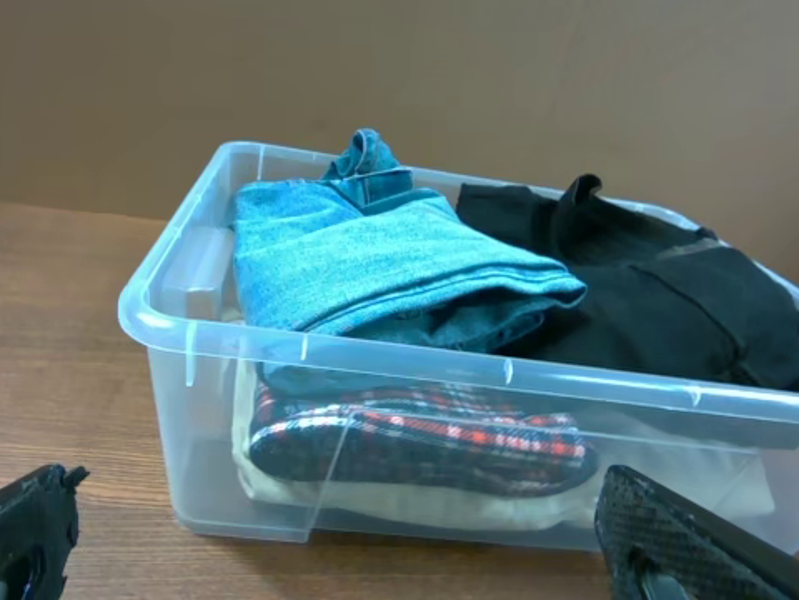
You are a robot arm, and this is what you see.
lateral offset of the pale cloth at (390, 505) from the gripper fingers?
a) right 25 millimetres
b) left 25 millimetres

a

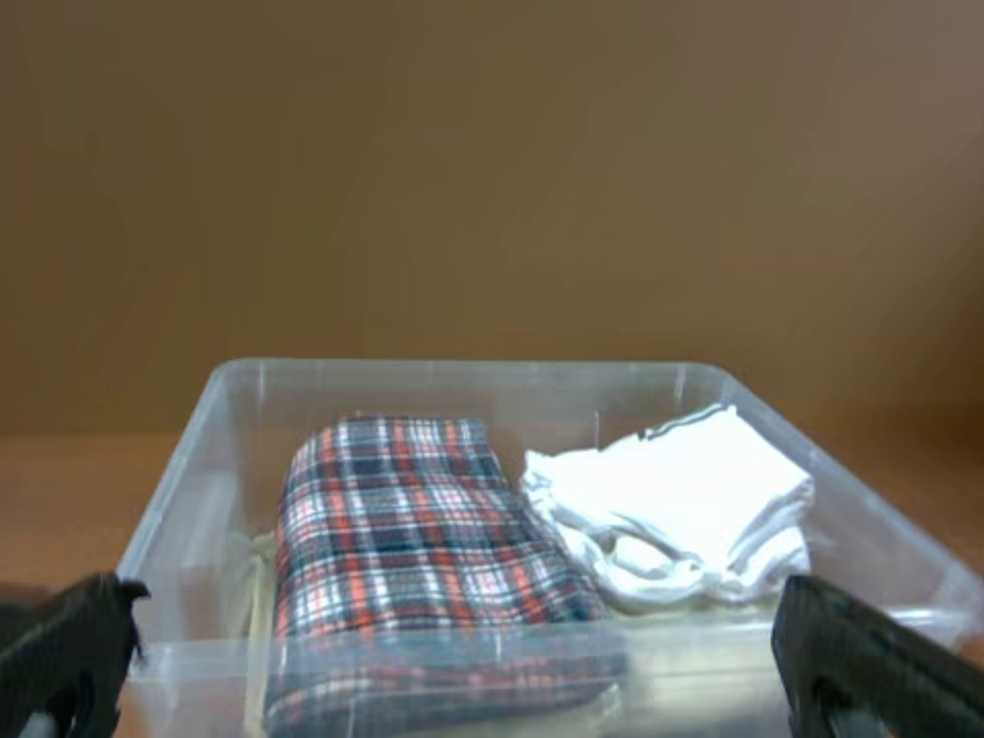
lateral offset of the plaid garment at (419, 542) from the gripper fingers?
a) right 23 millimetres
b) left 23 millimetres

b

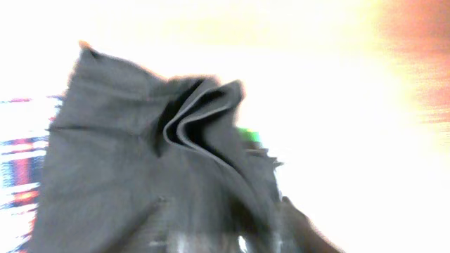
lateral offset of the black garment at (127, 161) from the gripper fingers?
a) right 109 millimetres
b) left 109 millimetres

b

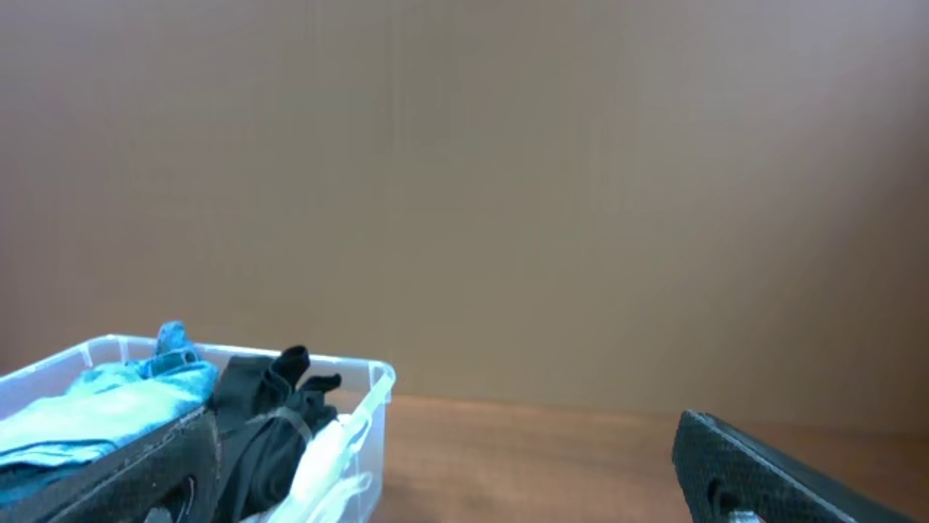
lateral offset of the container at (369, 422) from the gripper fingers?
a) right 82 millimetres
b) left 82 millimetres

b

